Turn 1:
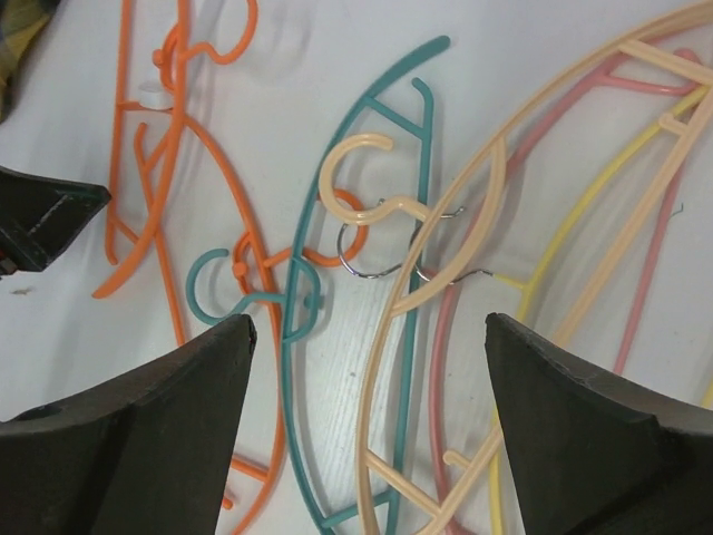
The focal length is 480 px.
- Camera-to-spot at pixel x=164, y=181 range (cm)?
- Around 42.2 centimeters
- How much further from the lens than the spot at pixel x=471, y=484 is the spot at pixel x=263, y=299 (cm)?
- Around 7.7 centimeters
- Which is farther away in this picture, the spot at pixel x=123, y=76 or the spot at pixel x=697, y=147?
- The spot at pixel x=123, y=76
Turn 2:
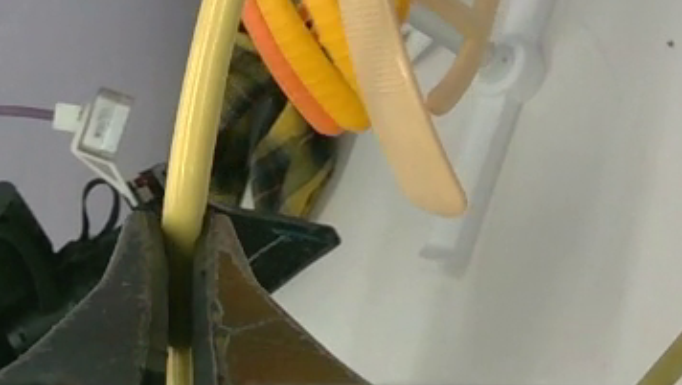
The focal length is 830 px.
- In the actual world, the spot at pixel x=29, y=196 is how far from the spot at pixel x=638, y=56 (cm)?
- Around 61.7 centimeters
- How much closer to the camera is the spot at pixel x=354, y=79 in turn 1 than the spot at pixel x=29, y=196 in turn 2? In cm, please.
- 51.0 centimeters
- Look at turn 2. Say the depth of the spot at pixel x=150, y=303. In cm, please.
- Around 10.0 centimeters
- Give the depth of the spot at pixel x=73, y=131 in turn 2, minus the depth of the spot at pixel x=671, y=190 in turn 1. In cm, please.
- 20.7 centimeters
